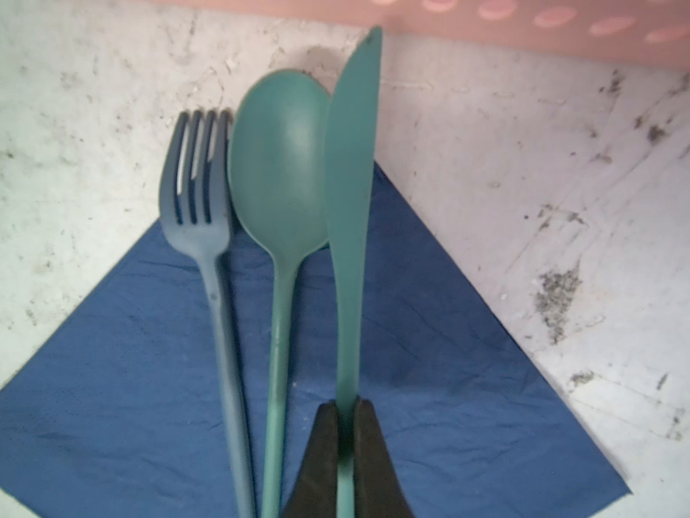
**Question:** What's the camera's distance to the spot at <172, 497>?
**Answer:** ~12.9 centimeters

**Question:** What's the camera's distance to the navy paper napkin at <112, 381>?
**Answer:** ~11.9 centimeters

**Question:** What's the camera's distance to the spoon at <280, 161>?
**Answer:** ~8.8 centimeters

